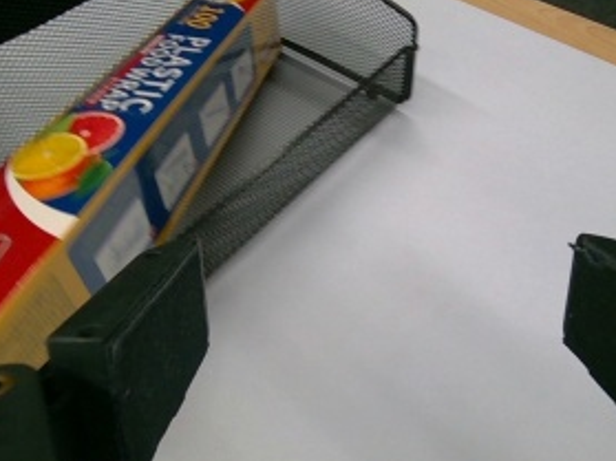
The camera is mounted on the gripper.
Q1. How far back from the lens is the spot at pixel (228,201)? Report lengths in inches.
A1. approx. 9.9 in

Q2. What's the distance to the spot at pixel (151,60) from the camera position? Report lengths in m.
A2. approx. 0.272 m

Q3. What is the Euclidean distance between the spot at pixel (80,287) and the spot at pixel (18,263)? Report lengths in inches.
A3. approx. 1.1 in

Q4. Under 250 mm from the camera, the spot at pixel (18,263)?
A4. yes

